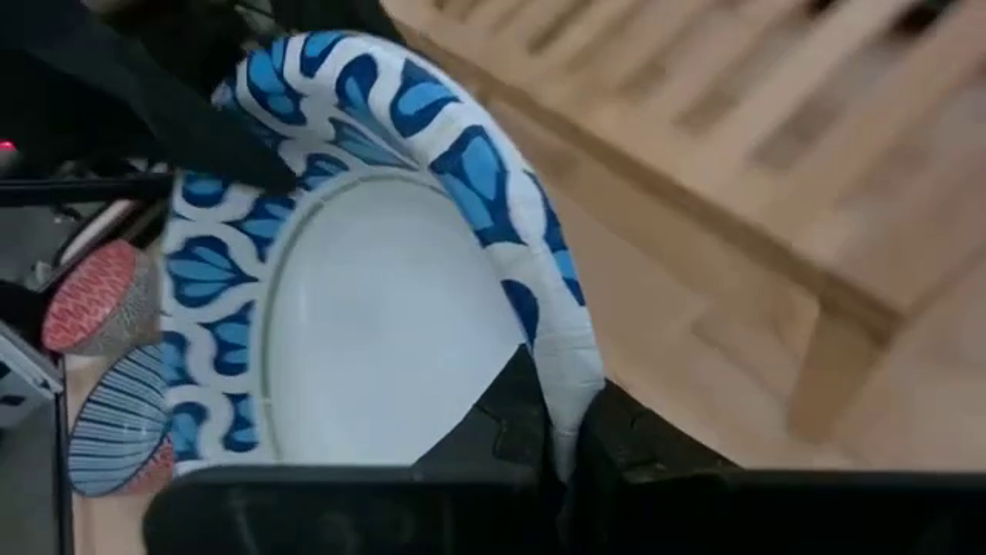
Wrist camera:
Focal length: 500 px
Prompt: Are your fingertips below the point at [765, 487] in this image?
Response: No.

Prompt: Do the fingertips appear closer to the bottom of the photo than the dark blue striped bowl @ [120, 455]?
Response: No.

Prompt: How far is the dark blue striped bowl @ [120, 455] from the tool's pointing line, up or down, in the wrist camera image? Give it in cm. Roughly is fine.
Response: 22 centimetres down in the tool frame.

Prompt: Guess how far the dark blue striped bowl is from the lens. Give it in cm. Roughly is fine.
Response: Approximately 40 centimetres.

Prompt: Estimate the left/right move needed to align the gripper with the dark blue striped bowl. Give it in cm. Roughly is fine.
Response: Estimate: 32 centimetres left.

